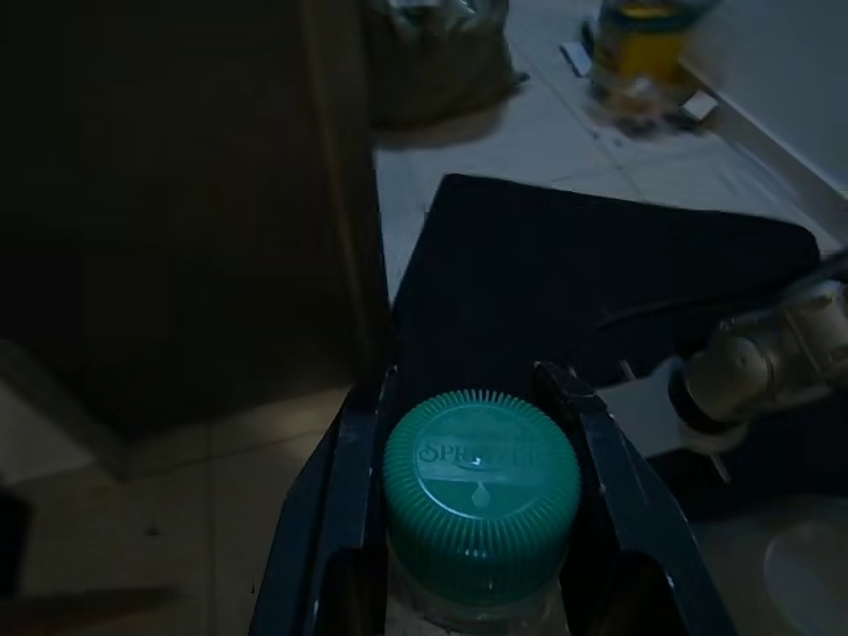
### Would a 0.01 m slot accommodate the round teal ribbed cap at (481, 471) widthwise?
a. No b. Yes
a. No

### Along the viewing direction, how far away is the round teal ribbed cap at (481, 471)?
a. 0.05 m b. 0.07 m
b. 0.07 m

